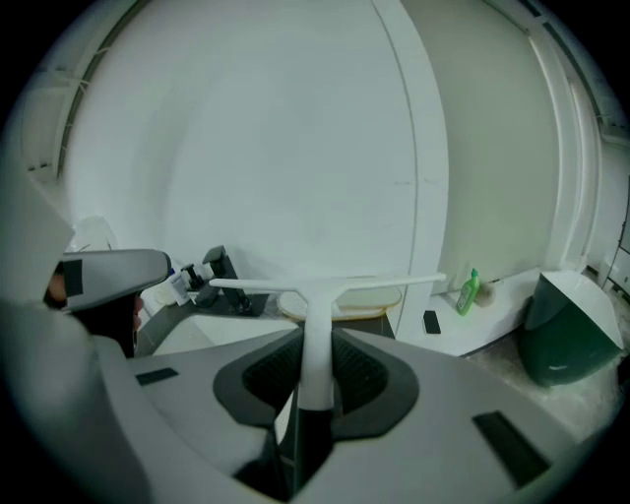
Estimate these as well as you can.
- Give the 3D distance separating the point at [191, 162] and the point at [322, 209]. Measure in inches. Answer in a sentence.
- The point at [322, 209] lies at a distance from the point at [191, 162] of about 15.4 in.
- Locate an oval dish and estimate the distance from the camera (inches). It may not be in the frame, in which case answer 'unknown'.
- [346, 300], 13.3 in
